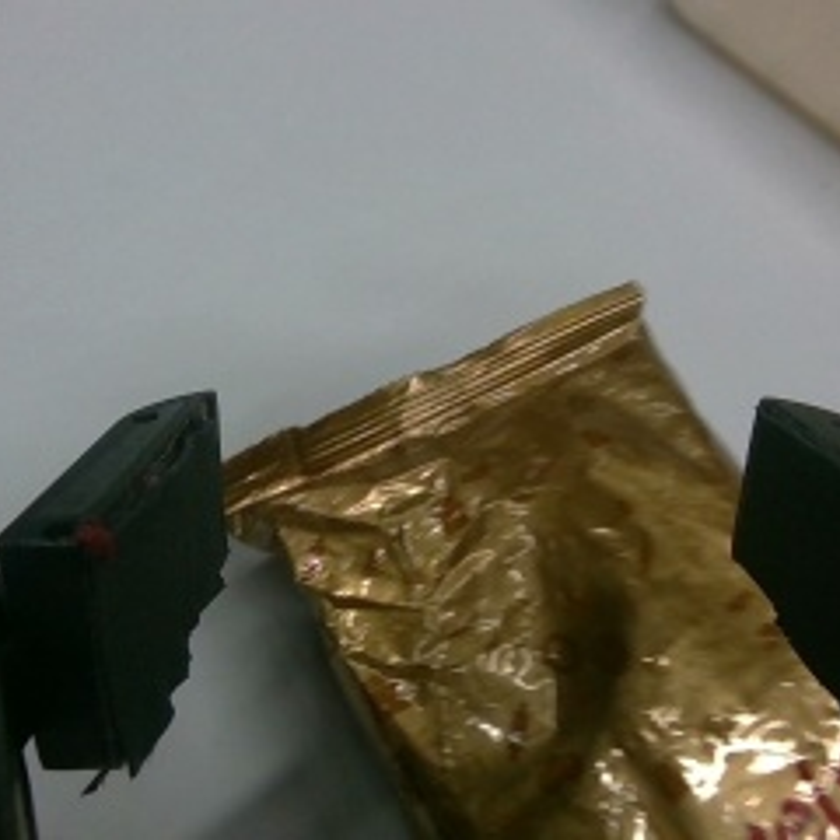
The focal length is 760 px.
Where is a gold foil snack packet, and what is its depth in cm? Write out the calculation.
Pixel: (547, 579)
Endpoints: (403, 789), (737, 566)
Apparent size = √((737 − 403)² + (789 − 566)²) = 402 px
True size ≈ 5.3 cm
Distance = focal length × true size / apparent size = 760 × 5.3 / 402 = 10.0 cm
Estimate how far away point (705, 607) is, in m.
0.096
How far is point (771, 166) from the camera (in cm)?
22.1
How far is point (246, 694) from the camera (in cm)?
11.6
